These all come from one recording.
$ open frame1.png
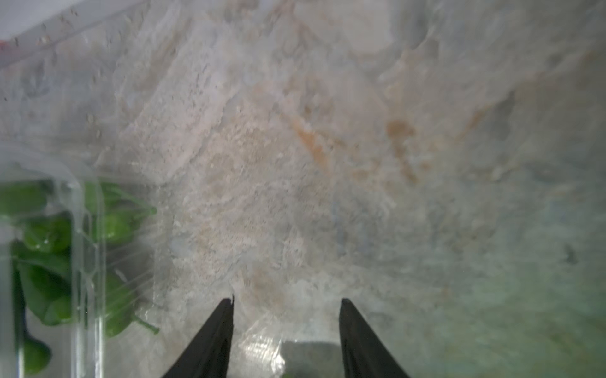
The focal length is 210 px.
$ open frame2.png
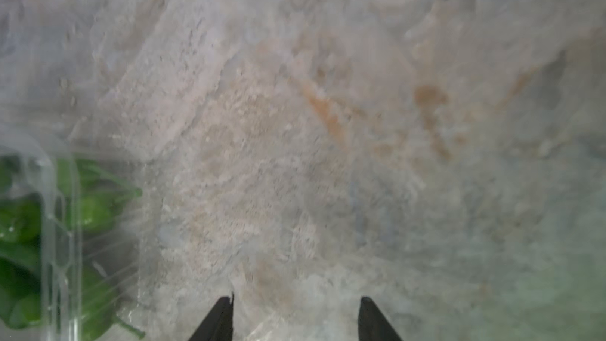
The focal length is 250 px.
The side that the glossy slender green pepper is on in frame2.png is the left.
